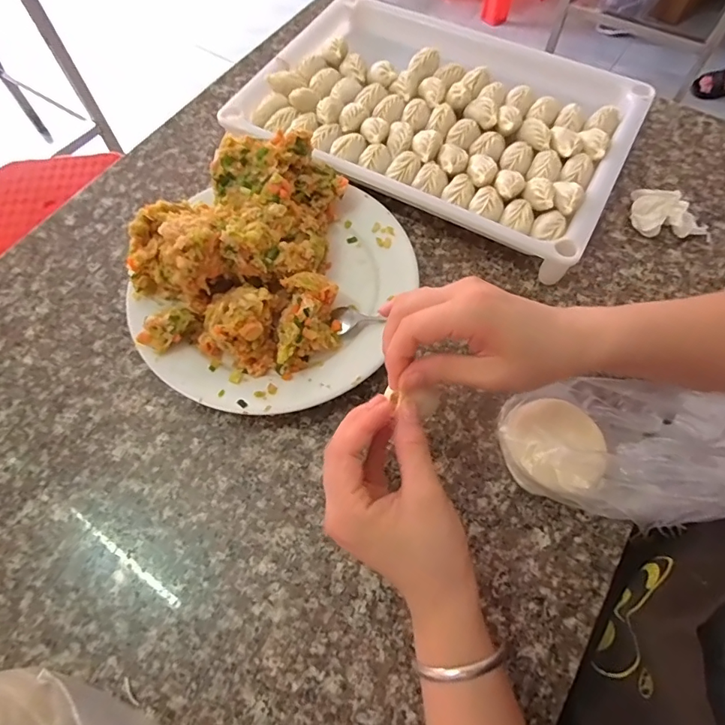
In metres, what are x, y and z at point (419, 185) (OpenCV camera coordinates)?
(0.052, -0.164, 0.434)

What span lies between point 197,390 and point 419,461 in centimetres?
19.6

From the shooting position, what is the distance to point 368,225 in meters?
0.446

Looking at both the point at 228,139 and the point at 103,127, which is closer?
the point at 228,139

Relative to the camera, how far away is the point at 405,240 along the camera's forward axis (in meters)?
0.429

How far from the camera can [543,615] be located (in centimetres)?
32.1

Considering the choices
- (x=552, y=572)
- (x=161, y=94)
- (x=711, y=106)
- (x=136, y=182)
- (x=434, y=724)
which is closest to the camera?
(x=434, y=724)

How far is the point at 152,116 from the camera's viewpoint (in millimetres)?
1994

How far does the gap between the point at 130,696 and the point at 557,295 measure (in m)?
0.448

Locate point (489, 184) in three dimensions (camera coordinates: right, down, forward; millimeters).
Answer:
(119, -166, 437)

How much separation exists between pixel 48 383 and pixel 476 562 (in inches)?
14.86

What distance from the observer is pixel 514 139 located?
18.83 inches

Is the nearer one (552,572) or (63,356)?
(552,572)

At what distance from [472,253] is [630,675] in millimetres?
347

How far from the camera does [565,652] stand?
311 millimetres

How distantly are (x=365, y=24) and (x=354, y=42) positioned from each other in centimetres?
2.5

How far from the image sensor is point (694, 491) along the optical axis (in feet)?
0.970

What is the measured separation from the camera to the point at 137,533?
13.64 inches

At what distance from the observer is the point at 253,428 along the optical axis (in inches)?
15.03

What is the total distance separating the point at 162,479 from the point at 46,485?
0.089 metres

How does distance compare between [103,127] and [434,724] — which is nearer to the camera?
[434,724]

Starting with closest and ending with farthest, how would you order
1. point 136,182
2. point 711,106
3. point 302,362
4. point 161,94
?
point 302,362 < point 136,182 < point 711,106 < point 161,94

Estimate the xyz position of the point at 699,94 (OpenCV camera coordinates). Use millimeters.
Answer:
(1183, -938, 1644)
